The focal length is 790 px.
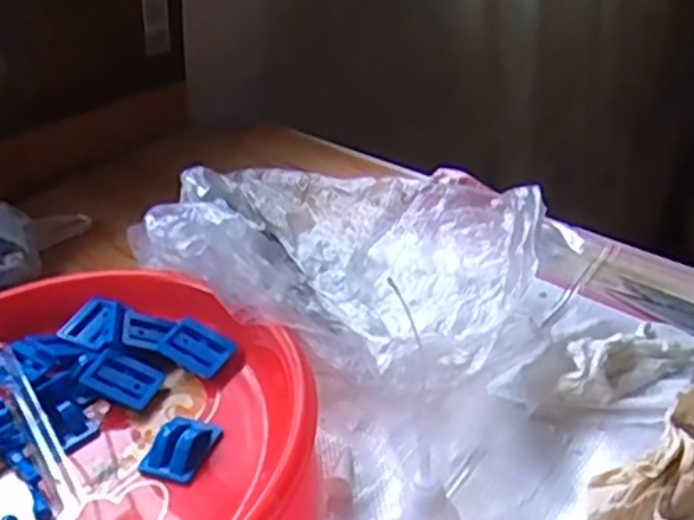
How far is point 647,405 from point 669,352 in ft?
0.15

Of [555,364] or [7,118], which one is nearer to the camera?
[555,364]

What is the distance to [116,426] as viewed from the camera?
0.50m

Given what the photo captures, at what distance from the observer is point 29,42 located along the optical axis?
735mm

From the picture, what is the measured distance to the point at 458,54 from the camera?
1314mm

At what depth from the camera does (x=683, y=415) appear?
1.445ft

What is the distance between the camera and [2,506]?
453 mm

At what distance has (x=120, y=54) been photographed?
0.79 metres

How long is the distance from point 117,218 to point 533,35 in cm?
76.3

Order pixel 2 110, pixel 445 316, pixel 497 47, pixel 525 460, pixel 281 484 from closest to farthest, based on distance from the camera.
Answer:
1. pixel 281 484
2. pixel 525 460
3. pixel 445 316
4. pixel 2 110
5. pixel 497 47

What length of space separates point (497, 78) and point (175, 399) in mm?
970

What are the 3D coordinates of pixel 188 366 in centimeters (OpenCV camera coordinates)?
(-10.5, 7.0, 52.1)

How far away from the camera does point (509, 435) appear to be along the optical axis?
46.2 centimetres

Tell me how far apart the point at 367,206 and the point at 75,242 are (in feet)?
0.91

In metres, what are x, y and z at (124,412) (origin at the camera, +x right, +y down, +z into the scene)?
(-0.141, 0.097, 0.501)

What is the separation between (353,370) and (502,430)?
96 millimetres

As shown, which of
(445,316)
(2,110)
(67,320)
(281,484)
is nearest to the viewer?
(281,484)

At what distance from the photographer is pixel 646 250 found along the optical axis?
0.61m

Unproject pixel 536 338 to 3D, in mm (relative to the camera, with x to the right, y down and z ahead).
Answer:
(115, 48, 482)

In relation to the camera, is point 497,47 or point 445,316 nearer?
point 445,316

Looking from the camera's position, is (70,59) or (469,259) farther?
(70,59)

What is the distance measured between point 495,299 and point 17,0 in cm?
51.8

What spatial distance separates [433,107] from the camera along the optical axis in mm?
1434
